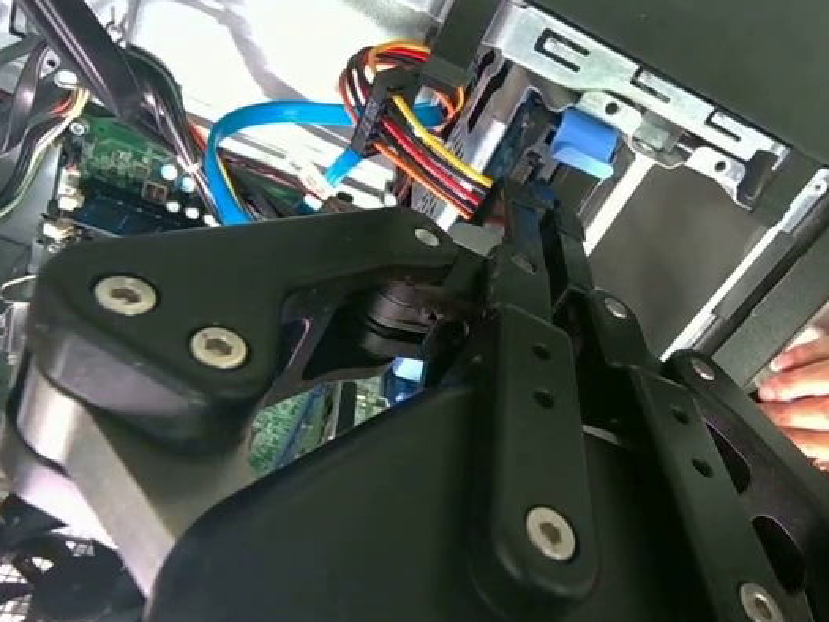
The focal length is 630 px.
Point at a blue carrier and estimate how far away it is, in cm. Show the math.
Position in the image: (586, 146)
Endpoints: (557, 131), (612, 153)
Apparent span = √((612 - 557)² + (153 - 131)²) = 59 px
True span ≈ 1.6 cm
Distance = focal length · true span / apparent span = 630 · 1.6 / 59 = 17.1 cm
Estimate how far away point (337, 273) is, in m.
0.091
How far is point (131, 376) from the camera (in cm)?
6.4
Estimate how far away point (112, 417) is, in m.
0.067
